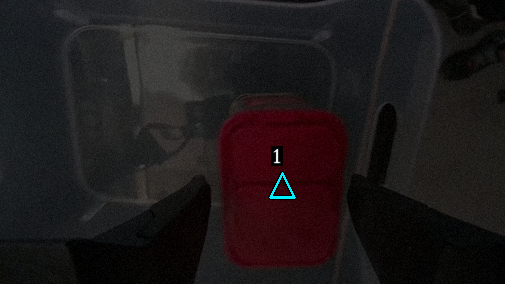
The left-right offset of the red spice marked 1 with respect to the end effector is 0.1 cm to the right.
